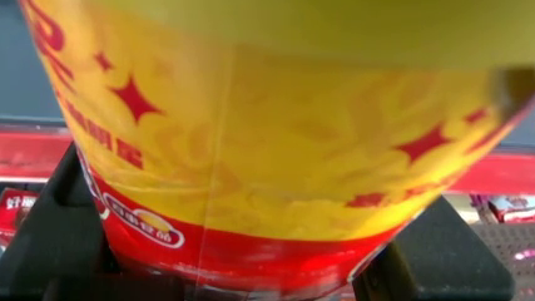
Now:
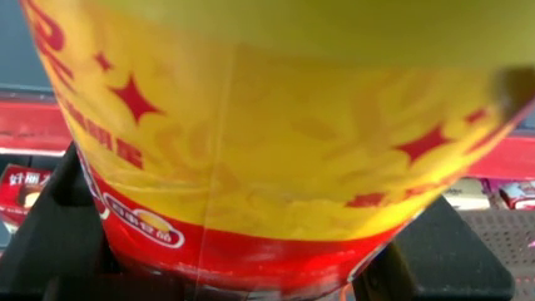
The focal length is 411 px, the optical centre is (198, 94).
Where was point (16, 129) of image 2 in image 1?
[12, 158]
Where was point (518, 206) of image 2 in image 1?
[506, 218]
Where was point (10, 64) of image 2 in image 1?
[7, 96]
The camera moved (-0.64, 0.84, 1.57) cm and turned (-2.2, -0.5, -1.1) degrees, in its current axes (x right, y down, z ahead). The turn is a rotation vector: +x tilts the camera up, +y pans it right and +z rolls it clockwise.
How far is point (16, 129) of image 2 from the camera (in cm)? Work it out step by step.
In image 1: (12, 158)
Lens distortion: small
Without the rotation = (12, 158) rotated by (2.2, 0.5, 1.1) degrees = (16, 138)
Disparity in y = 138 - 129 = 9 px, too small to triangulate
Estimated depth ≈ 28.8 cm
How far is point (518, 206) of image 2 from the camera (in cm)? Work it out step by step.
In image 1: (506, 218)
Lens distortion: small
Without the rotation = (506, 218) rotated by (2.2, 0.5, 1.1) degrees = (506, 208)
Disparity in x = 506 - 518 = -12 px
Pixels from centre = 506 - 198 = 308 px
Depth = (focal length × move right - pixels from centre × move ahead) / disparity = (411 × (-0.64) - 308 × 1.57) / (-12) = (-263.04 - 483.56) / (-12) = -746.6 / (-12) = 62.2 cm
